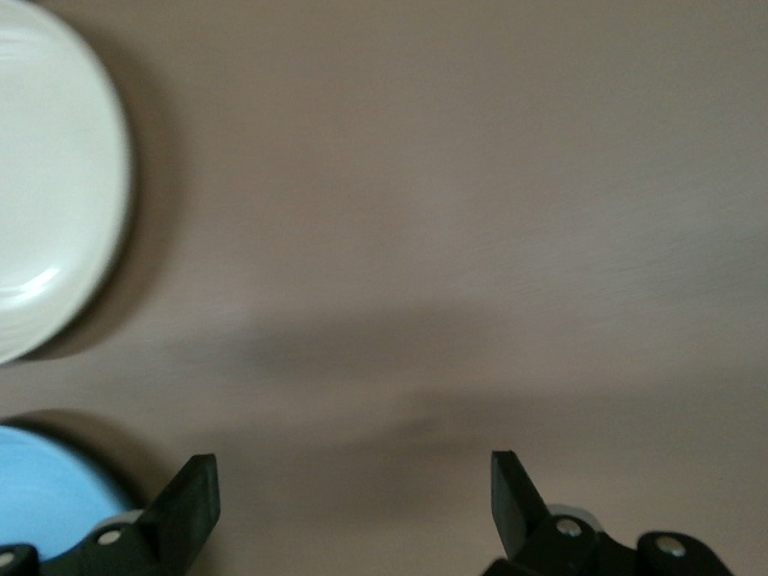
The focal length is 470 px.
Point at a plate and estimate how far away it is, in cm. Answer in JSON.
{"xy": [65, 144], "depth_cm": 24.7}
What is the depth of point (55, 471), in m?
0.23
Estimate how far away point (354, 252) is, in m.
0.23
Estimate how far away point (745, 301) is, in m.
0.20
